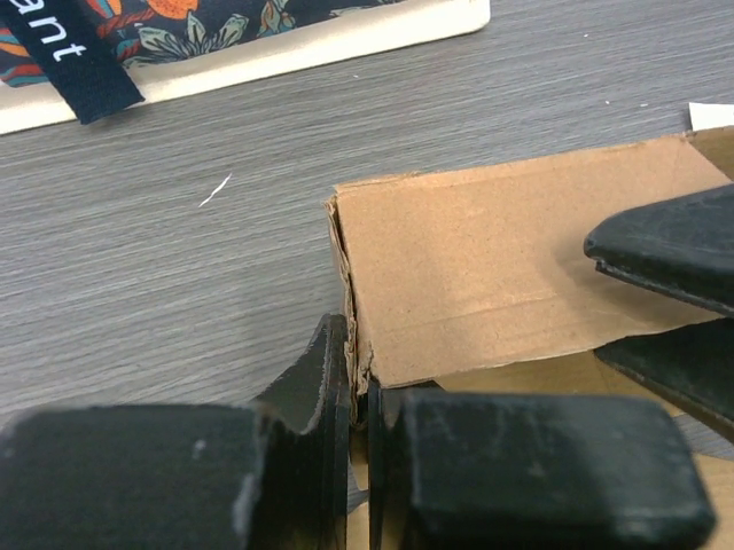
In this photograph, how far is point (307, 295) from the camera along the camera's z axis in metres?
0.220

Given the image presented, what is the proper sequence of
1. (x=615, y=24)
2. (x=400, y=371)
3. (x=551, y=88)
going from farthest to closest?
(x=615, y=24)
(x=551, y=88)
(x=400, y=371)

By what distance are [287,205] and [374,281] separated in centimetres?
14.9

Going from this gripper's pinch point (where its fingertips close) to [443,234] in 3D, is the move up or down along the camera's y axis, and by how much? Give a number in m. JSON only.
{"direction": "up", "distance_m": 0.029}

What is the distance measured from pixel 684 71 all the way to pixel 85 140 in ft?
1.201

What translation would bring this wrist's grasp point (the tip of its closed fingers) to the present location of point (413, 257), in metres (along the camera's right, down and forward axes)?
(0.014, -0.023, -0.042)

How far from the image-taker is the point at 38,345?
21.0cm

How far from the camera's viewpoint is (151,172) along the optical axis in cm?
25.0

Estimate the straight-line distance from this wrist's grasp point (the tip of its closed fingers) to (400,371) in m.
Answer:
0.057

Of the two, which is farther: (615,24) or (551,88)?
(615,24)

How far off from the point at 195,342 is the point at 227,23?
166 millimetres

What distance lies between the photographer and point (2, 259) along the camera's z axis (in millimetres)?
228

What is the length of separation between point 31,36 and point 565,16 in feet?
1.023

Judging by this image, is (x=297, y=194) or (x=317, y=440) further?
(x=297, y=194)

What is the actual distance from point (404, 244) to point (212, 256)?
14.8 cm

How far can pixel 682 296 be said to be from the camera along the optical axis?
8.1 cm

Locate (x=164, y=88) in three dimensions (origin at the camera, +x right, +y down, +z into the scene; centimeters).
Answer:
(-12.1, -11.2, 26.6)

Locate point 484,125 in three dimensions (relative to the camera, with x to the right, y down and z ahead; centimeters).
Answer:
(6.8, -8.9, 26.2)

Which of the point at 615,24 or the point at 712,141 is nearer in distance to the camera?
the point at 712,141

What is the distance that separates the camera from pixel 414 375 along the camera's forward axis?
0.296 ft

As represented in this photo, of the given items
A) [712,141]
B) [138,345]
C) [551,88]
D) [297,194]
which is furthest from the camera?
[551,88]

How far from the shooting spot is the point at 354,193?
12.0cm

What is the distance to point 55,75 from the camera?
0.748 ft

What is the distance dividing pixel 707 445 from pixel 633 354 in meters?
0.134

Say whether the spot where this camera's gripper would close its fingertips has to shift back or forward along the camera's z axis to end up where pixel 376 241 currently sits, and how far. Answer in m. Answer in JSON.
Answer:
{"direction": "back", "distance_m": 0.039}

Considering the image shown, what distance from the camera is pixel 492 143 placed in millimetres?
257

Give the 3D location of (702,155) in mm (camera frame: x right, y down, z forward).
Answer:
(94, -34, 125)
